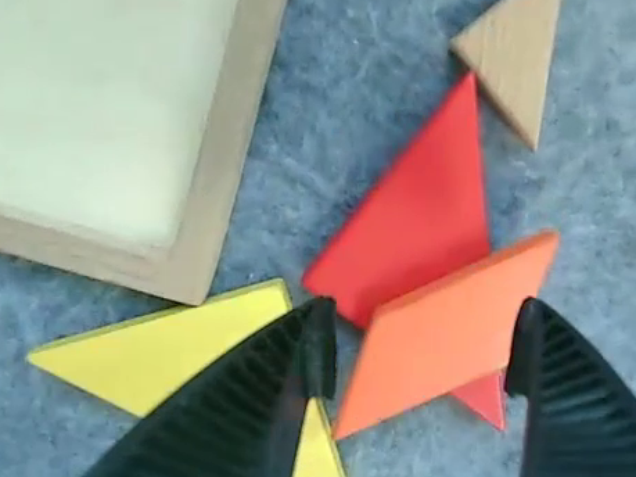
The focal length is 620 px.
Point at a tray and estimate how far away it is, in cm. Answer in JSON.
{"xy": [241, 89], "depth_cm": 15.3}
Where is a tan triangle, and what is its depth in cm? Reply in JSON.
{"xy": [518, 47], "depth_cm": 15.4}
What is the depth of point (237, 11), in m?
0.15
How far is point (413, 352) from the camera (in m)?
0.16
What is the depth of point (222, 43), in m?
0.16
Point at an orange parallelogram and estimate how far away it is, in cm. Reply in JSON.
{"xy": [449, 330], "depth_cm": 15.6}
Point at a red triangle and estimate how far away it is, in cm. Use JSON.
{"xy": [421, 214], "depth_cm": 15.9}
